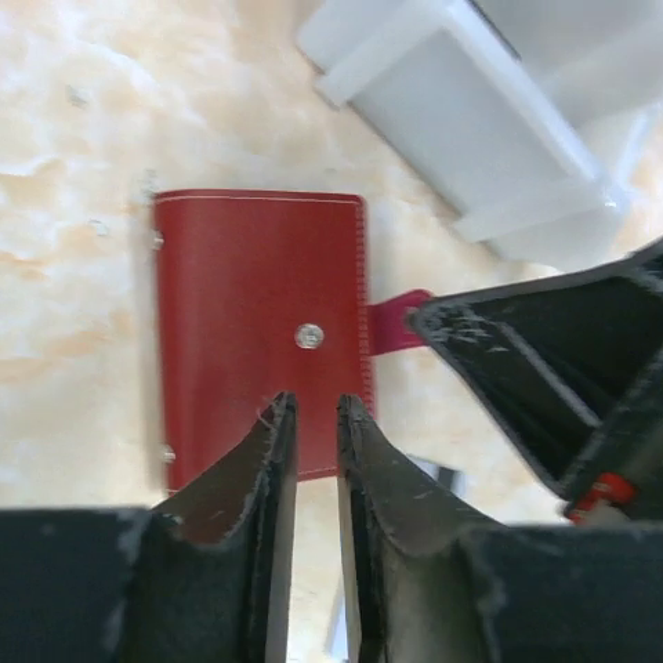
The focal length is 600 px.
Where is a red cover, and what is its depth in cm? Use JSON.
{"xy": [260, 256], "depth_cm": 20.9}
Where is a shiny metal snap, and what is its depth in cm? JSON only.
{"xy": [308, 337], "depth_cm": 21.8}
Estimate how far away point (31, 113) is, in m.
0.201
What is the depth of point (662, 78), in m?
0.287
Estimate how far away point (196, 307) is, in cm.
20.2
